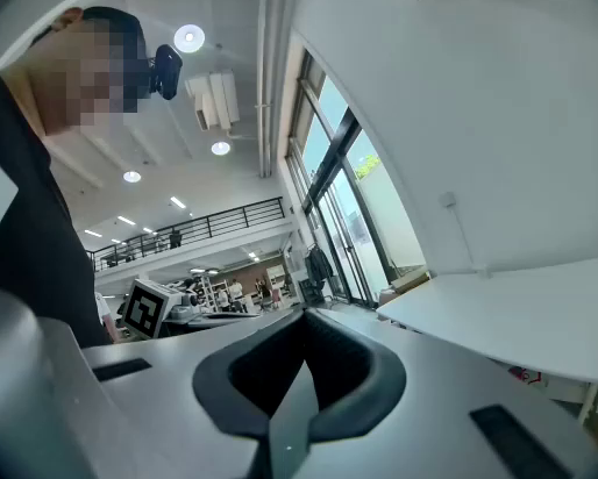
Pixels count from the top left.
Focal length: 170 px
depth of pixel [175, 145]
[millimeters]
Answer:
Roughly 4039 millimeters.
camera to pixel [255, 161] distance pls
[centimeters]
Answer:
About 524.2 centimeters from the camera.
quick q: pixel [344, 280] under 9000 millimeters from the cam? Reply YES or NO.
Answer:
YES
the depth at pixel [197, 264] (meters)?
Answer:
It's about 4.901 meters away.
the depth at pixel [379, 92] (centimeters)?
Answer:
Its depth is about 105.9 centimeters.
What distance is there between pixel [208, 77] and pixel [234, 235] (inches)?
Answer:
It comes to 158.0 inches.
